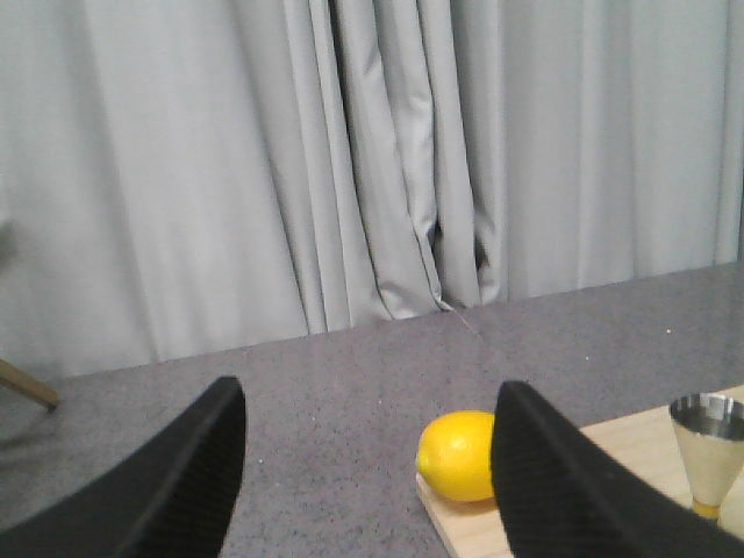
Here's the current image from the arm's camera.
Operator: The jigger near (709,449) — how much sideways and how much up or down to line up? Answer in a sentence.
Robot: Before approaching the jigger near (709,449), the arm must first move 7.4 inches right and 5.5 inches down.
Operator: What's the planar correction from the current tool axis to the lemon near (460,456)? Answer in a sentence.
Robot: To line the gripper up with the lemon near (460,456) in its own frame, it should move 2.6 inches right and 8.1 inches down.
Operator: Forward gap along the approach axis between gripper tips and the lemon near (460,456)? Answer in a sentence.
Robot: Counting only the direction the gripper points, the lemon near (460,456) is ahead of the jaw tips by 9.3 inches.
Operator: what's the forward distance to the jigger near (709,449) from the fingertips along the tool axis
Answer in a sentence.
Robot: The fingertips would draw level with the jigger near (709,449) after a forward move of 6.3 inches.
